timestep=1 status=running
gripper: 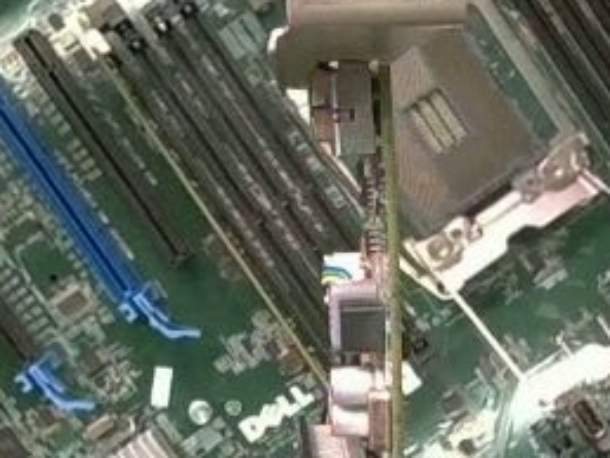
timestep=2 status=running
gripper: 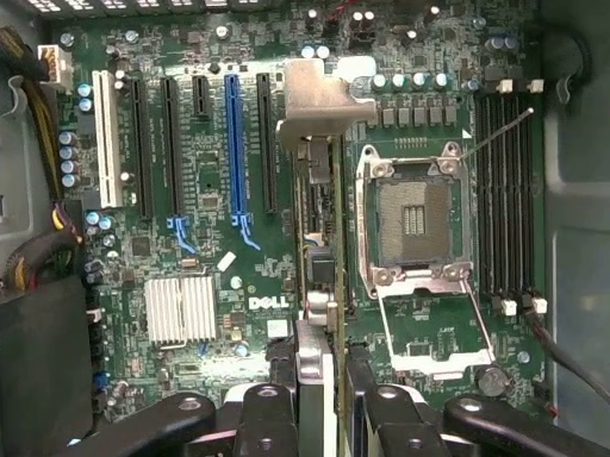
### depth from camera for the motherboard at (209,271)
31.1 cm.

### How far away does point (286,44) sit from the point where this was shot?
30.3 cm.

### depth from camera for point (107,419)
31.1 cm.

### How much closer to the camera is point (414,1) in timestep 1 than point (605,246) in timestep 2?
14.7 cm.

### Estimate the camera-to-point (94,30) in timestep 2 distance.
29.4 cm.

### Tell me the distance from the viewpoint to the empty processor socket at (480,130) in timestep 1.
31.1 cm.

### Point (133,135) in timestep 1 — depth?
30.8 cm.

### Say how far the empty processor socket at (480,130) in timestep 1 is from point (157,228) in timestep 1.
11.2 cm.

